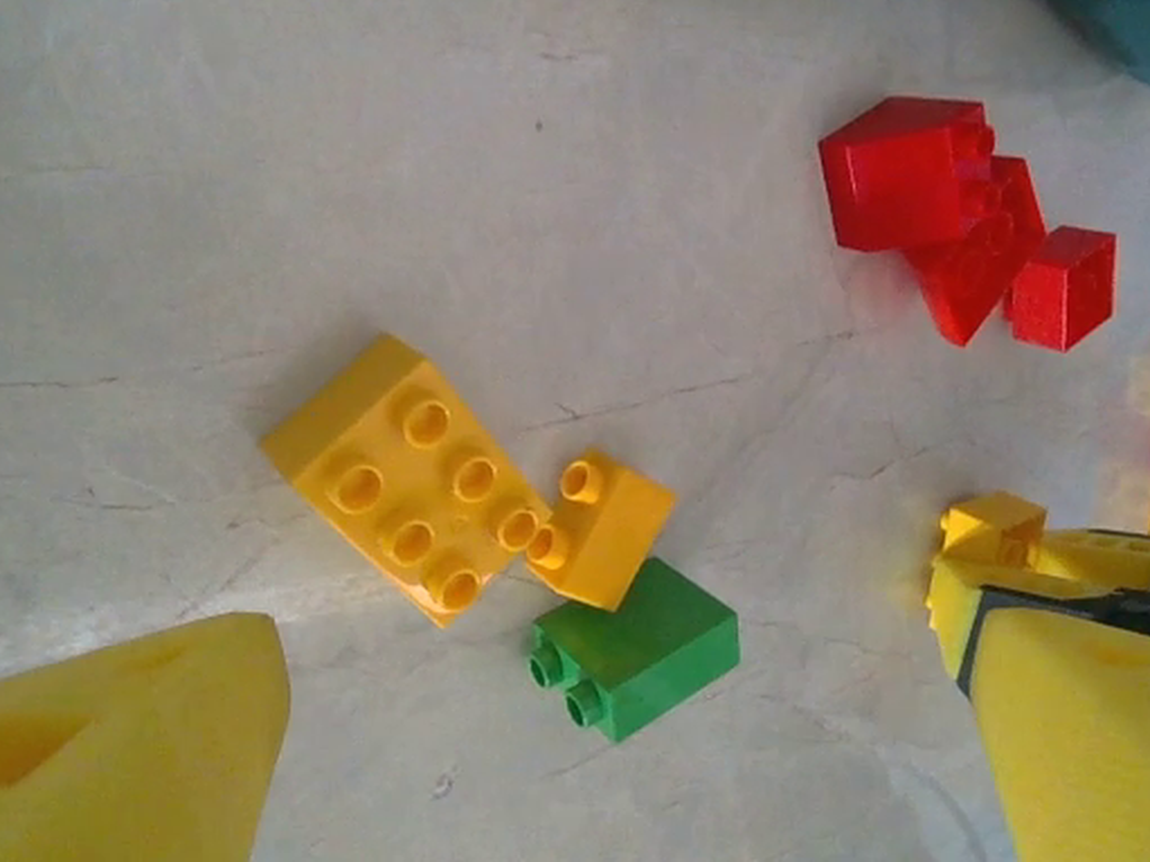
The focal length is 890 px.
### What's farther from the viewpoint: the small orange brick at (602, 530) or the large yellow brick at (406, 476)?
The small orange brick.

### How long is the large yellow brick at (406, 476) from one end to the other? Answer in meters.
~0.050 meters.

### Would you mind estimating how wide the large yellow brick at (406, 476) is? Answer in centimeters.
~3.1 centimeters.

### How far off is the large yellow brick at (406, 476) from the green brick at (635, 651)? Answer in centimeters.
~7.4 centimeters.

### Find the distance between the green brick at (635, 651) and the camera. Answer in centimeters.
~19.9 centimeters.

